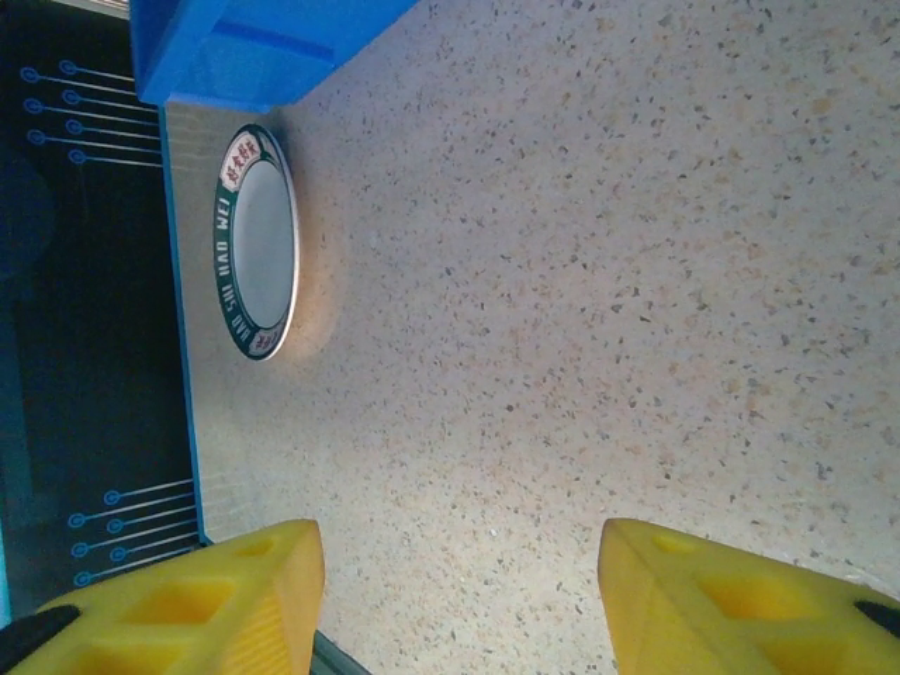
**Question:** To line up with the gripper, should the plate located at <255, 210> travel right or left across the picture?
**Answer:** right

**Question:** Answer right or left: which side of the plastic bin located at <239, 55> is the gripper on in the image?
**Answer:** right

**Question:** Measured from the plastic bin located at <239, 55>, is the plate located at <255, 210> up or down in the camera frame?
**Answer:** down

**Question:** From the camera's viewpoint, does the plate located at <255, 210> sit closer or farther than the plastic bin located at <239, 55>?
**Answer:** farther

